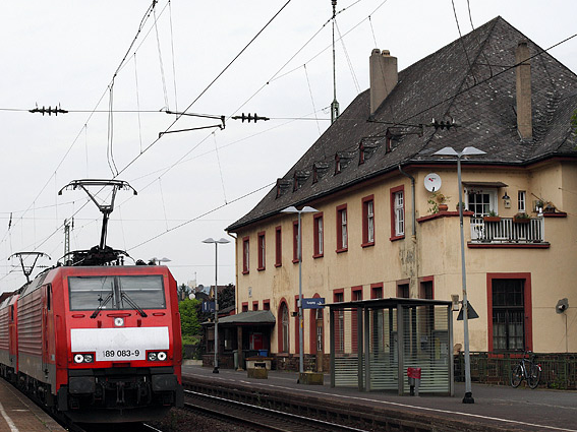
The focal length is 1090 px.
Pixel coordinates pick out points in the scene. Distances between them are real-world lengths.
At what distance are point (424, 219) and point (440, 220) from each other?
0.72m

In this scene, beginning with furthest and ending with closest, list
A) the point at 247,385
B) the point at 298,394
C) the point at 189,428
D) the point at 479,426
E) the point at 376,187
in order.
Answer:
the point at 376,187
the point at 247,385
the point at 298,394
the point at 189,428
the point at 479,426

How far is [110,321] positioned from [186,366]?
4230 cm

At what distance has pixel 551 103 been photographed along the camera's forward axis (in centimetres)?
3924

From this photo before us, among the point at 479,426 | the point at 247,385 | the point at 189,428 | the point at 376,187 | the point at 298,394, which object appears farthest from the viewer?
the point at 376,187

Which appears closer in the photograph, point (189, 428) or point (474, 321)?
point (189, 428)

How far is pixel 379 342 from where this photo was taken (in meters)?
28.1

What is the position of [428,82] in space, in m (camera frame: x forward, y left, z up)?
(43.42, -5.54, 5.28)

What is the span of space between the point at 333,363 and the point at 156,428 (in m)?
11.0

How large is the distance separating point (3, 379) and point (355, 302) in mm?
16841

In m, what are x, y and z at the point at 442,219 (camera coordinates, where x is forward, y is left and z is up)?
(34.48, -4.82, -0.10)

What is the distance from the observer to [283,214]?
160 feet

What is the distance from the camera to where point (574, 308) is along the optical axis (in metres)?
35.0

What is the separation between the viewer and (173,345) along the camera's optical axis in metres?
18.5

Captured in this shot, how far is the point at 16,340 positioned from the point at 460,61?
2245 centimetres

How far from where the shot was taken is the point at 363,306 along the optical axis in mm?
27614

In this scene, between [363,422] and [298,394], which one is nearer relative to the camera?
[363,422]

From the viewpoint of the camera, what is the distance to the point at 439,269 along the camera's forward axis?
34.5m

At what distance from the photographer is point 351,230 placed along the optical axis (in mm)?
41626

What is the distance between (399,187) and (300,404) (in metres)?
13.4

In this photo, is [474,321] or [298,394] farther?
[474,321]

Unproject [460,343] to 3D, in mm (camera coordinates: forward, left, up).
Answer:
(33811, -5281, -3917)

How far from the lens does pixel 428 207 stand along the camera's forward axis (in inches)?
1392
